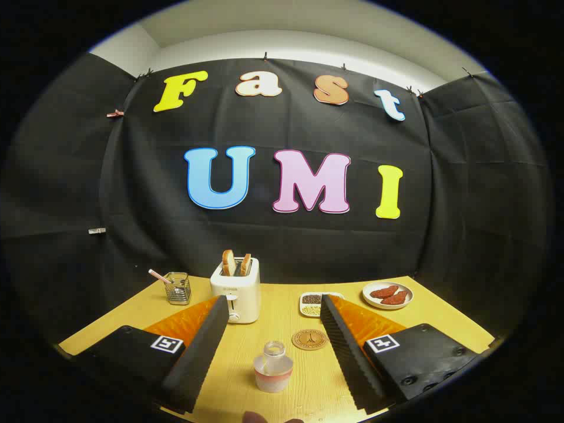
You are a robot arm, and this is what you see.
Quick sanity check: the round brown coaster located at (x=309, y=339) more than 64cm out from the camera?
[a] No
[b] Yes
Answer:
a
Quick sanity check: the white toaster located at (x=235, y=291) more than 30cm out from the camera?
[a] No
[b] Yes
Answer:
b
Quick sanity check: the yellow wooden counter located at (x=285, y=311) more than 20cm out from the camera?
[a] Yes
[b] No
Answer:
a
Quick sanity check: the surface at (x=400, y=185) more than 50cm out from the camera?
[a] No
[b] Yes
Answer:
b
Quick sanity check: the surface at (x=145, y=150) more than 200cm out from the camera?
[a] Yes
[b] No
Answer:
b
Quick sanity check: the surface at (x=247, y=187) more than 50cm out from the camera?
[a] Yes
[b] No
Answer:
a
